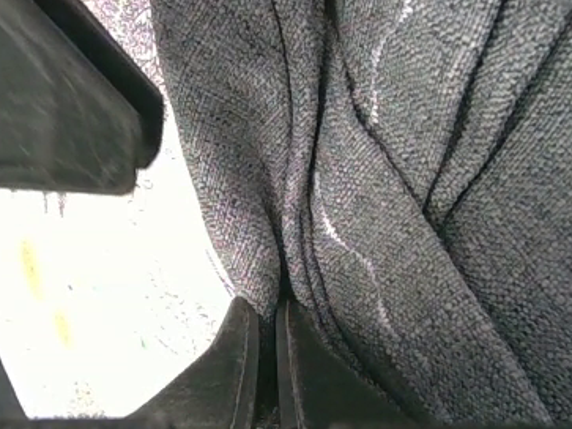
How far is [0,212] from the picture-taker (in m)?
0.331

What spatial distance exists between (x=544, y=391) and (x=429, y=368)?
0.070ft

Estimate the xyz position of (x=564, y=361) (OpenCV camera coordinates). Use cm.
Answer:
(4.7, 2.5, 10.3)

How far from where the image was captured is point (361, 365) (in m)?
0.134

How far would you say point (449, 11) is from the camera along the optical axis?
0.103m

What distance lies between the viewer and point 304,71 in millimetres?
126

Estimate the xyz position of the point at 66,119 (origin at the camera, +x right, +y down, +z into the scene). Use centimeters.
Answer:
(-2.9, -1.3, 8.2)

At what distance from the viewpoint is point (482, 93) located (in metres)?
0.104

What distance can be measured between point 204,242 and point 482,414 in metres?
0.099

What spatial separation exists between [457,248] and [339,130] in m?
0.034

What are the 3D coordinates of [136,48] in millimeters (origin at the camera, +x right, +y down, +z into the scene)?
(-46, -51, 191)

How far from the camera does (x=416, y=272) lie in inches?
4.64

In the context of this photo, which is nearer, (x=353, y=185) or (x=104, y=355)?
(x=353, y=185)

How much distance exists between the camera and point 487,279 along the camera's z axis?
11.1 centimetres

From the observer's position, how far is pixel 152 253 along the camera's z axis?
8.30 inches

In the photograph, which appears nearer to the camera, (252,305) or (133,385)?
(252,305)

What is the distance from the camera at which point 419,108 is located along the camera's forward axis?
11.2 centimetres

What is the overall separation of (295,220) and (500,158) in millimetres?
48

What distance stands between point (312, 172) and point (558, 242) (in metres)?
0.053

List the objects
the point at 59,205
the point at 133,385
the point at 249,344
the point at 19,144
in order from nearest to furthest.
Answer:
1. the point at 19,144
2. the point at 249,344
3. the point at 133,385
4. the point at 59,205

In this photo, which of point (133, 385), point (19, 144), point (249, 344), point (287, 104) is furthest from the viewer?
point (133, 385)

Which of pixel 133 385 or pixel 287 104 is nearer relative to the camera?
pixel 287 104
